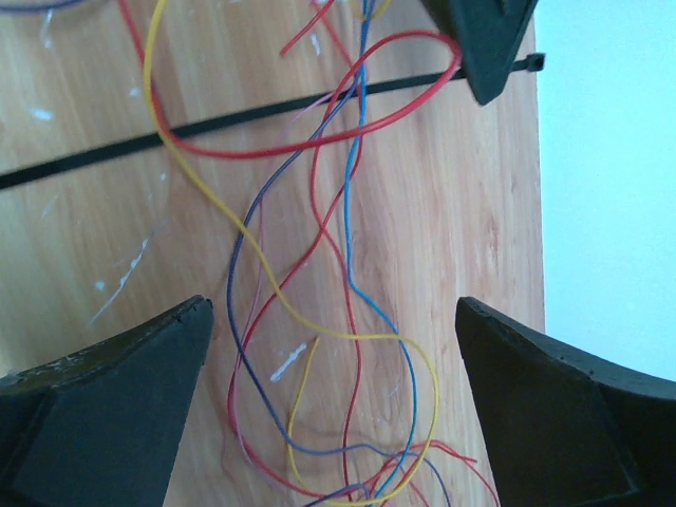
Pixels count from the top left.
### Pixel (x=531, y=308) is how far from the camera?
About 0.483 metres.

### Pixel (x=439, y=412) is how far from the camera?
About 0.325 metres.

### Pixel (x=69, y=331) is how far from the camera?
About 0.130 metres.

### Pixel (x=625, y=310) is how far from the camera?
About 0.481 metres.

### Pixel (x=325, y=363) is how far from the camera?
About 0.221 metres.

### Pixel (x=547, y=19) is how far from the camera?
About 0.441 metres.

